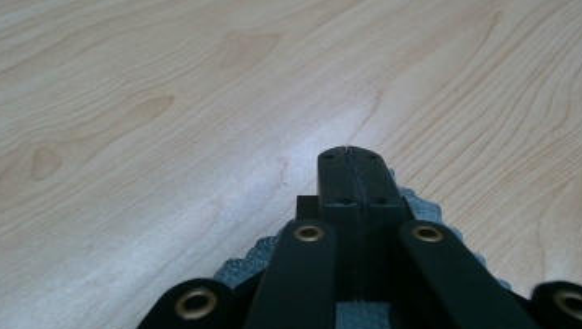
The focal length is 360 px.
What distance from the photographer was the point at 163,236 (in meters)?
0.141

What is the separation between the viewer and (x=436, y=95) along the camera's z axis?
0.601 ft

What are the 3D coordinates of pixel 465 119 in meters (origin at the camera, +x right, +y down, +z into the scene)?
(0.090, -0.023, 0.177)

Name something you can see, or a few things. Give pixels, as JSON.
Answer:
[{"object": "cloth", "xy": [421, 206]}]

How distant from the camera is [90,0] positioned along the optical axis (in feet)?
0.647

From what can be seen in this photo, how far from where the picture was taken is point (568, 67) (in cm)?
20.0

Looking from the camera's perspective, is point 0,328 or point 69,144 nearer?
point 0,328

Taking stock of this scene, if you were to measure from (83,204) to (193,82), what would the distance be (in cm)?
7.3

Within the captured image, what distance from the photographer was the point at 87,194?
0.483ft

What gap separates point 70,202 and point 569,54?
10.98 inches

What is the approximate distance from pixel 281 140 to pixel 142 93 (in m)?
0.070

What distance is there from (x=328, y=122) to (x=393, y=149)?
0.034 m

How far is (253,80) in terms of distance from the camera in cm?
17.9

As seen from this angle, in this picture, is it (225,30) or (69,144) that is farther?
(225,30)

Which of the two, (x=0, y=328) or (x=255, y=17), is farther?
(x=255, y=17)

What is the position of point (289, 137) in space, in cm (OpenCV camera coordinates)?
(-0.1, -1.3, 16.6)

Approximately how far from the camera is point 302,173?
0.158 metres

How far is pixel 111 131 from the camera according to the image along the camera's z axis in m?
0.161
